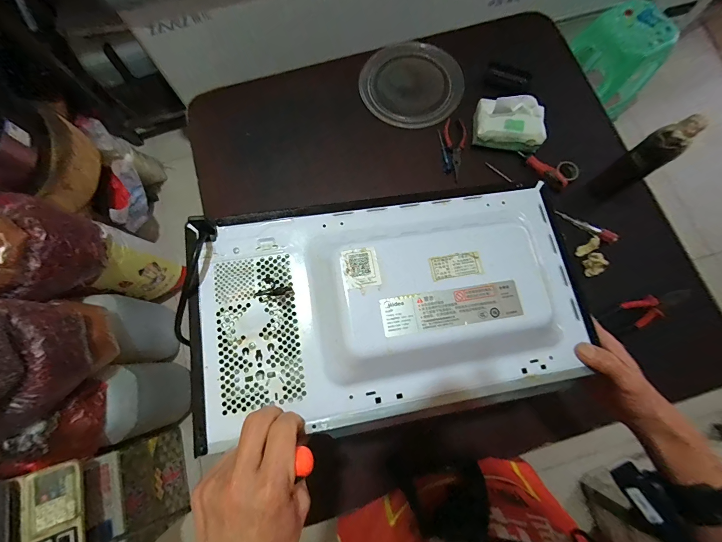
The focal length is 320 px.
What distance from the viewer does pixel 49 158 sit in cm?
102.3

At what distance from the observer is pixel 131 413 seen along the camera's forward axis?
101.4 centimetres

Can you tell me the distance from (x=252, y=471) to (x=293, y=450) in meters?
0.034

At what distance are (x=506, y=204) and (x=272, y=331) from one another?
1.015 feet

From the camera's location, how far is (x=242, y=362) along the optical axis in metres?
0.328

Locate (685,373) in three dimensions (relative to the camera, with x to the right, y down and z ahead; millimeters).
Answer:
(645, 204, 644)

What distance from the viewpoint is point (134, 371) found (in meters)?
1.064

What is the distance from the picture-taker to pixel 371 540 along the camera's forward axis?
466mm

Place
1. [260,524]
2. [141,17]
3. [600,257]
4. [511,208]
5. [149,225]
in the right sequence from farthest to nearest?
[149,225], [141,17], [600,257], [511,208], [260,524]

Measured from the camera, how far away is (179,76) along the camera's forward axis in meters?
1.137

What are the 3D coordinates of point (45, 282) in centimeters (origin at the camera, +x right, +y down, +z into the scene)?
(-84.7, 3.1, 86.8)

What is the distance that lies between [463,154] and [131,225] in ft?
4.838

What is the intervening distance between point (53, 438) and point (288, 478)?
98.5 cm

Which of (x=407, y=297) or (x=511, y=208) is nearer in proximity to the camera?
(x=407, y=297)

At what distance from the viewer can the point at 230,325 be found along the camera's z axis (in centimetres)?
33.5

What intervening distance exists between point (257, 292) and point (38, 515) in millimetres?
873

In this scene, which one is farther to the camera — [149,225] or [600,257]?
[149,225]

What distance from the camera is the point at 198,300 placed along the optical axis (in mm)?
339

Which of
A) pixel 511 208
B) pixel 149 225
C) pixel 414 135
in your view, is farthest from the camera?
pixel 149 225

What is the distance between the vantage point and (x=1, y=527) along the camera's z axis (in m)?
0.681

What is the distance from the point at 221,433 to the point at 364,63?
2.776ft

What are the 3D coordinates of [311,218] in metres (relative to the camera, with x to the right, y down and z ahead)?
(-0.057, -0.060, 0.372)

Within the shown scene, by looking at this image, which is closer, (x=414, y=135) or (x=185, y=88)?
(x=414, y=135)
